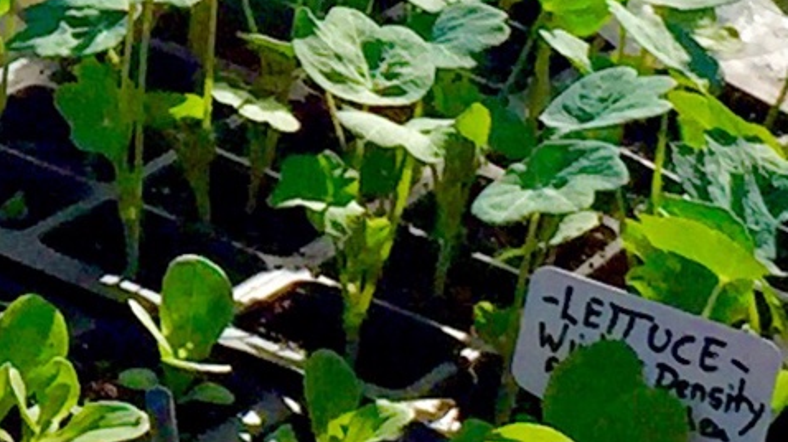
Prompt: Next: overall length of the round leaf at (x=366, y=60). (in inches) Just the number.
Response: 1.3

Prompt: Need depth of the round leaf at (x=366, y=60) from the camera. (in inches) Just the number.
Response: 24.6

